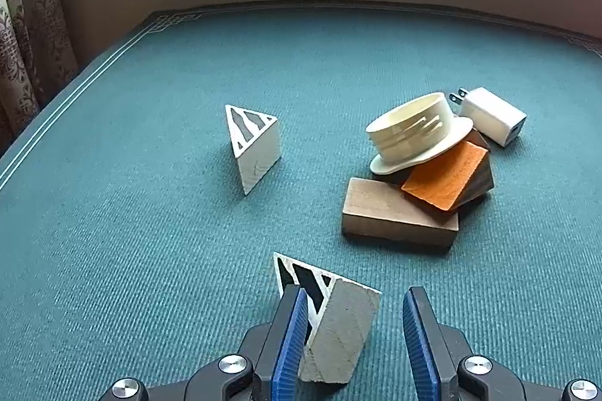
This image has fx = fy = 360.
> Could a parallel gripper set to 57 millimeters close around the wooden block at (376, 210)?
yes
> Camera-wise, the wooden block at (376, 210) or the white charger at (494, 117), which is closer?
wooden block
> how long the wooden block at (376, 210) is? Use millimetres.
59
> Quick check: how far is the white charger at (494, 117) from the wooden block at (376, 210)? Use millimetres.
121
